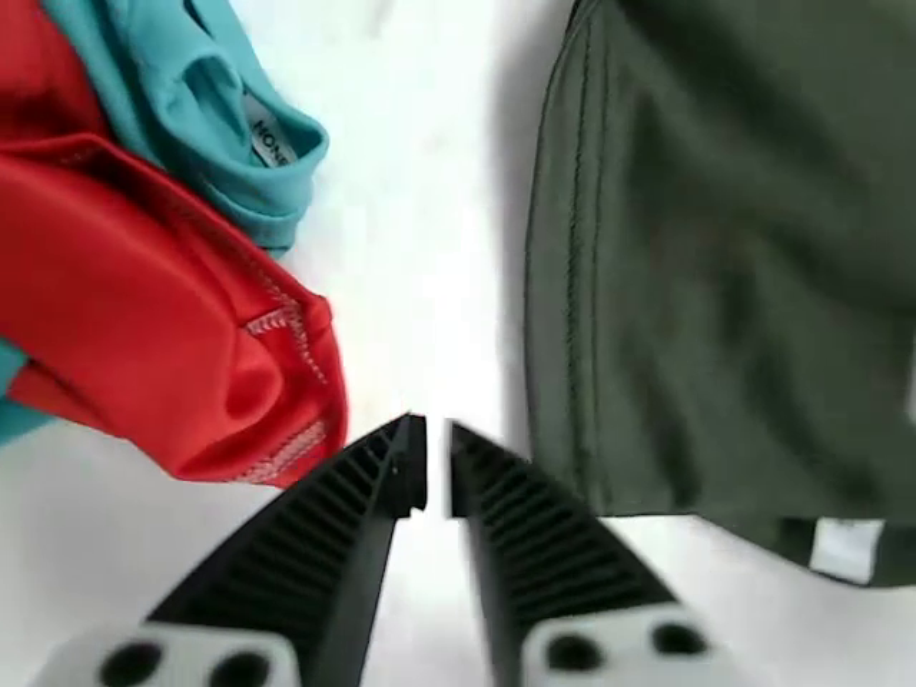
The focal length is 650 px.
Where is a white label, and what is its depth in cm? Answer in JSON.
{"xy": [845, 543], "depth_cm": 19.3}
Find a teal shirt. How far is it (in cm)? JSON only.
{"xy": [189, 99], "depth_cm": 13.9}
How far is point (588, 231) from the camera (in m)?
0.171
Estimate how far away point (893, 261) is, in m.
0.169
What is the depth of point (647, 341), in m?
0.178
